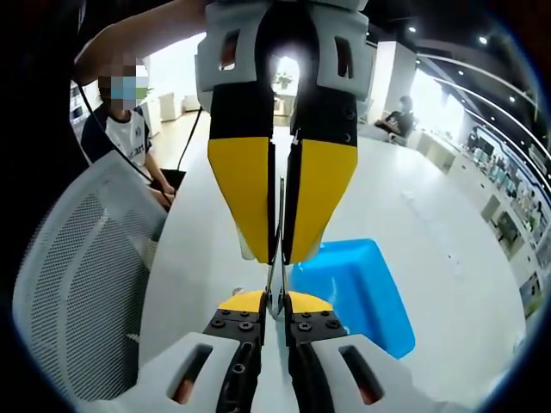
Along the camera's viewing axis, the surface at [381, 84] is 2.65 m out.
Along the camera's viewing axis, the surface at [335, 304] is 0.21 m out.
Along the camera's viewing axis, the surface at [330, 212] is 0.06 m out.
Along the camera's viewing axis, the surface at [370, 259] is 0.23 m out.
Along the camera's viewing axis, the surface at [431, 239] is 0.31 m out.
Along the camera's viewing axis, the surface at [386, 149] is 0.72 m out.
